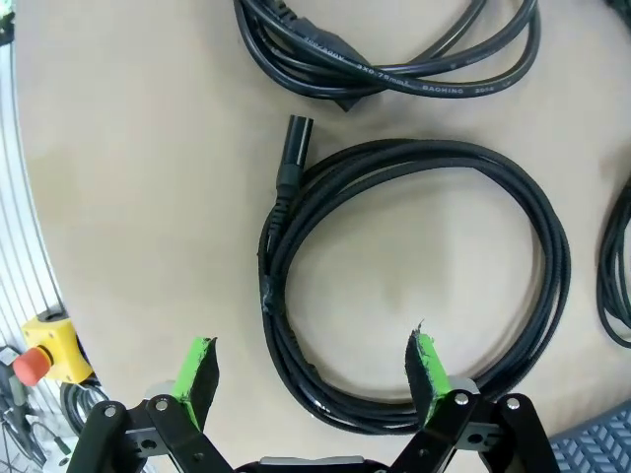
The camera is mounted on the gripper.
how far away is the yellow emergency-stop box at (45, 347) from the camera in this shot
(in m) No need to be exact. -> 0.31 meters
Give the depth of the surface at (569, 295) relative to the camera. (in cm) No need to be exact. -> 17 centimeters
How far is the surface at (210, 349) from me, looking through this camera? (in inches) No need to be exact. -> 5 inches
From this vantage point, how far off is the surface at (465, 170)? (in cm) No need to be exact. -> 16 centimeters
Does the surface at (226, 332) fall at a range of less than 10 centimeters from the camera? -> no
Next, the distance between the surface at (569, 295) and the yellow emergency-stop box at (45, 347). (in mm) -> 491 millimeters
